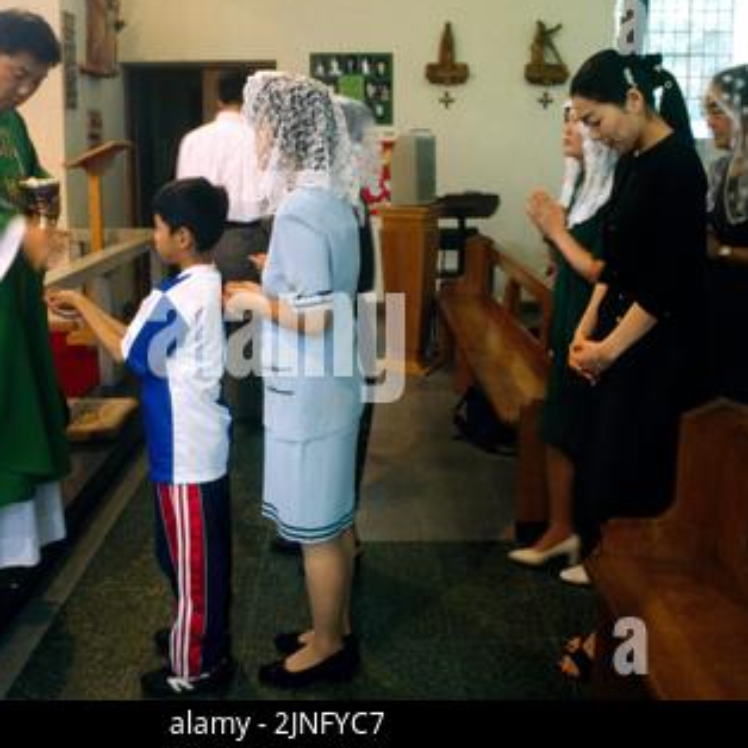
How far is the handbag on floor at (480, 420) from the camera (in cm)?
462.1
